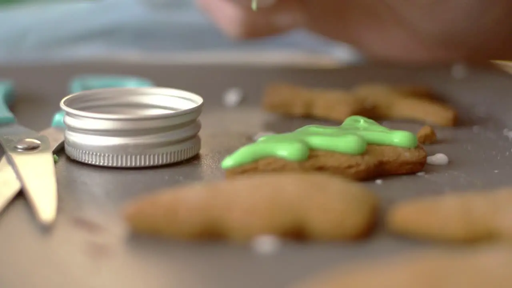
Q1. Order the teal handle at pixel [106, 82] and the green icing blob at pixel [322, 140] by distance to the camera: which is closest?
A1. the green icing blob

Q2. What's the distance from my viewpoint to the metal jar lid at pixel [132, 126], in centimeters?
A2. roughly 29.8 cm

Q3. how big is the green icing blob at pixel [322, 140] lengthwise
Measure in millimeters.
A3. roughly 67 mm

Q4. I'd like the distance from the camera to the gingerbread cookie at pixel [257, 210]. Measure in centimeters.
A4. roughly 24.4 cm

